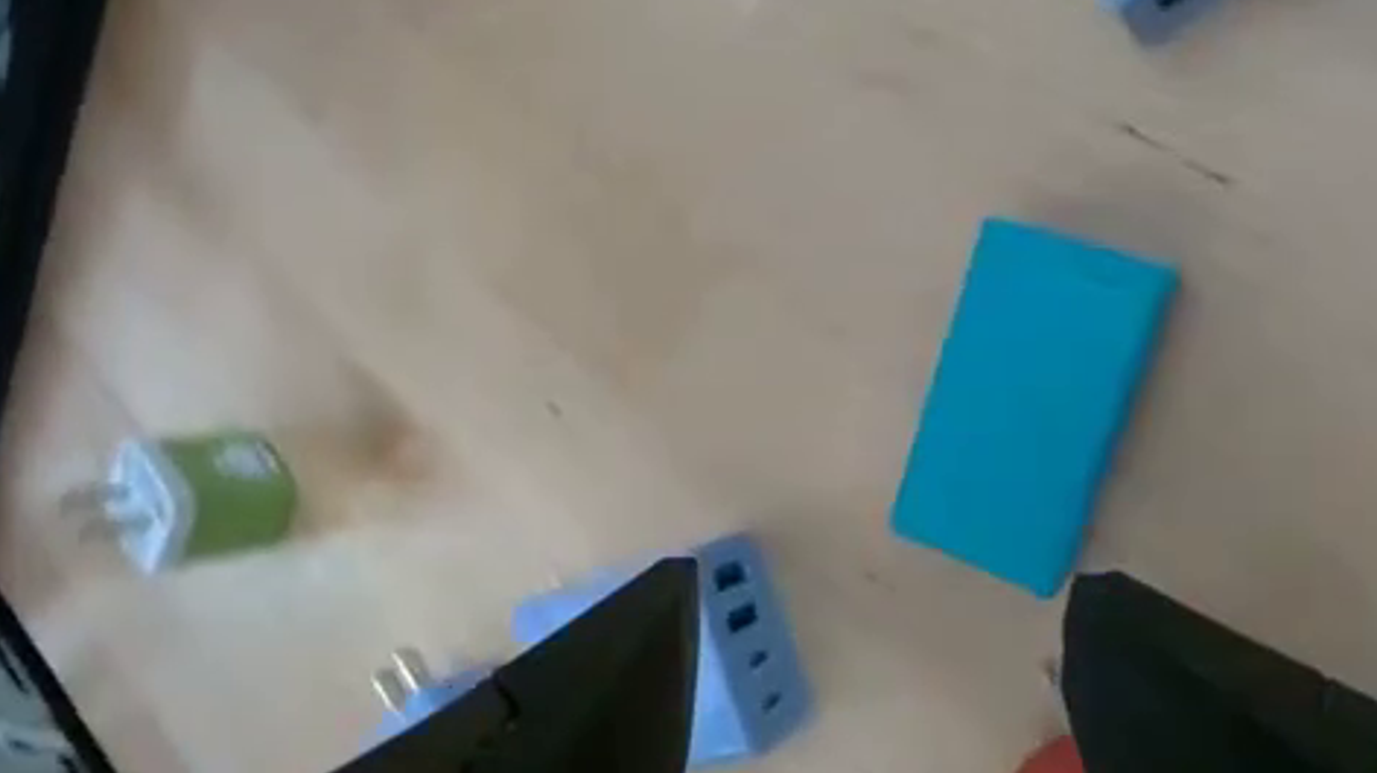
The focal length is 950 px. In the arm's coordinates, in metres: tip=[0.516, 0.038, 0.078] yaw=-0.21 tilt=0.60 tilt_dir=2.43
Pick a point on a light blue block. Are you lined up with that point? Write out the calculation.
Light blue block: at (1066, 301)
Spot straight below the gripper: (1052, 517)
Gap right in the picture ≈ 0.002 m
Gap up in the picture ≈ 0.037 m
Picture right, in the arm's axes = (cos(yaw), sin(yaw)) = (cos(-0.21), sin(-0.21)) = (0.978, -0.208)
Picture up, in the arm's axes = (-sin(yaw), cos(yaw)) = (0.208, 0.978)
Move = gap right * picture right + gap up * picture up = 0.002 * (0.978, -0.208) + 0.037 * (0.208, 0.978) = (0.010, 0.036) m
Goal = tip + move = (0.516, 0.038) + (0.010, 0.036) = (0.526, 0.074) m
Distance to move = sqrt(0.010^2 + 0.036^2) = 0.037 m
Lined up (within 0.02 m)? 0.037 >= 0.02, so no
